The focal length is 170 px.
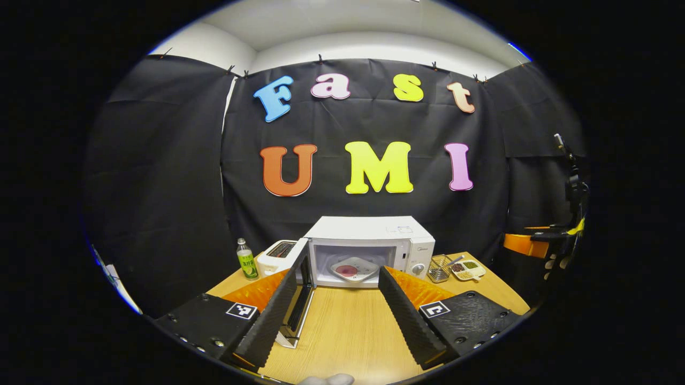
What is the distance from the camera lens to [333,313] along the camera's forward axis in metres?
0.397

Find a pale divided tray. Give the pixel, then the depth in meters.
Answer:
(469,270), 0.492 meters

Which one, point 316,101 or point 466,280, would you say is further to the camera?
point 316,101

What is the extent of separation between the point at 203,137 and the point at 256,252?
77.1cm

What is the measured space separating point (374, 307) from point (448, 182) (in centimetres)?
73.8

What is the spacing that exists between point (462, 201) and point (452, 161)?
0.249m

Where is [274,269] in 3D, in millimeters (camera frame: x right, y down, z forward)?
(-202, 254, 452)

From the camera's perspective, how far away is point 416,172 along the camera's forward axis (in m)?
0.785

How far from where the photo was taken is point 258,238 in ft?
2.758

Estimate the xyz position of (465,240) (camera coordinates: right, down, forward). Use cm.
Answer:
(73.0, 29.3, 77.2)

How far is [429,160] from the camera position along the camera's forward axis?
77.3cm

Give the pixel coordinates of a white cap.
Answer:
(241,241)

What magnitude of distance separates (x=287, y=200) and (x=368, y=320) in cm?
68.6

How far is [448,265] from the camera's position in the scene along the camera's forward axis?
493 millimetres

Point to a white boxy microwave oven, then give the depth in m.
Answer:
(369, 235), 0.488 m

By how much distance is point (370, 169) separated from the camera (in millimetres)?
807

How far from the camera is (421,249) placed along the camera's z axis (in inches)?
16.86

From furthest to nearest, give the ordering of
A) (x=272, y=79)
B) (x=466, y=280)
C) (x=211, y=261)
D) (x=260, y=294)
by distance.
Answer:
(x=272, y=79) → (x=211, y=261) → (x=466, y=280) → (x=260, y=294)

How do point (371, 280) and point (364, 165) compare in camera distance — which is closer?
point (371, 280)

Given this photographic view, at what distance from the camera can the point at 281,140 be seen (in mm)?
806

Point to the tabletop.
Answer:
[348, 326]
